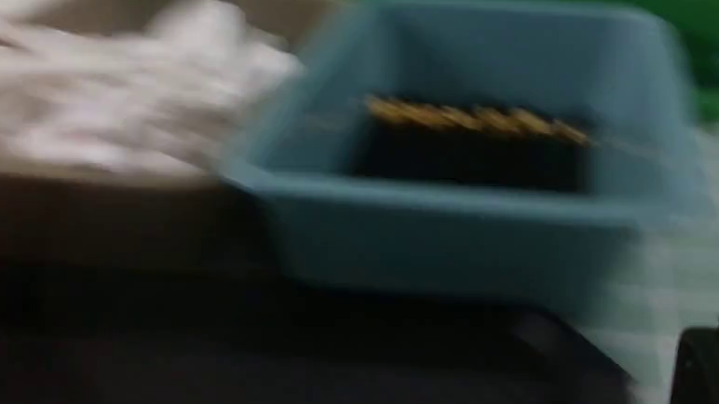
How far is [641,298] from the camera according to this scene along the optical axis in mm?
459

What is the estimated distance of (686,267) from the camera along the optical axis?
0.479 meters

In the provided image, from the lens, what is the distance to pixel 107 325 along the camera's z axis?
1.460 feet

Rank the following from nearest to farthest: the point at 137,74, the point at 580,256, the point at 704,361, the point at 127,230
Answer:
the point at 704,361 → the point at 580,256 → the point at 127,230 → the point at 137,74

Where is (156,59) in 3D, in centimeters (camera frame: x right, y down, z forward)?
(-13.0, -9.3, 55.7)

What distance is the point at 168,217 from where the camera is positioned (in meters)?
0.444

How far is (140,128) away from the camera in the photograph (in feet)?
1.628

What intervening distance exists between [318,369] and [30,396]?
13.1 cm

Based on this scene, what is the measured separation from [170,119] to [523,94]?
10.39 inches

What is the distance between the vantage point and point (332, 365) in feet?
1.371

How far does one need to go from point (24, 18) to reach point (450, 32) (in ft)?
0.922

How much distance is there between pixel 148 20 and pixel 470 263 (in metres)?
0.361

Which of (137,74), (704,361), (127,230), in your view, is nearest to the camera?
(704,361)

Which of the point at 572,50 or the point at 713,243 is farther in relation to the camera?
the point at 572,50

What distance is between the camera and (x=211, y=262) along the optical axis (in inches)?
18.33

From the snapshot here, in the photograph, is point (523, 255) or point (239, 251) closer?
point (523, 255)

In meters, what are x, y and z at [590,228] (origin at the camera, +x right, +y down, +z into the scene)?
(0.100, 0.012, 0.361)

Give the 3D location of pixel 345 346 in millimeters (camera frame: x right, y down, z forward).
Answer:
(-7, 73, 429)

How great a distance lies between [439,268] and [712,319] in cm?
15.5

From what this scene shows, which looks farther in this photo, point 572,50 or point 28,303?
point 572,50

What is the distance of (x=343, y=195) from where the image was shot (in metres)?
0.375

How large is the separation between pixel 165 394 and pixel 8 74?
22.2cm

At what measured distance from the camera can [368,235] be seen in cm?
40.2
